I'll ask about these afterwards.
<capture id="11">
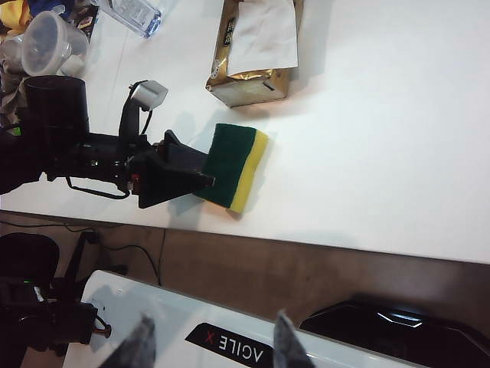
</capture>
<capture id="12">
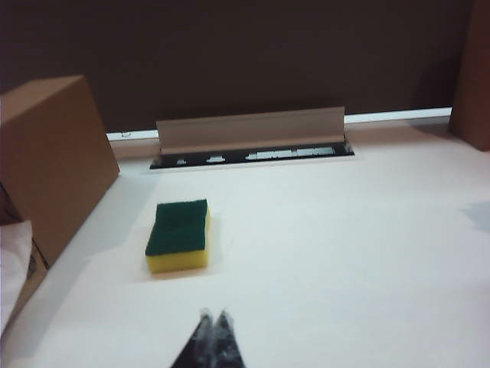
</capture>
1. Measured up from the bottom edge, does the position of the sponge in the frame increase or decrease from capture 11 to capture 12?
decrease
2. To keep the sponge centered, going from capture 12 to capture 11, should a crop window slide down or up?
up
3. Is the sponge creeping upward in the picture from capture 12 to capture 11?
yes
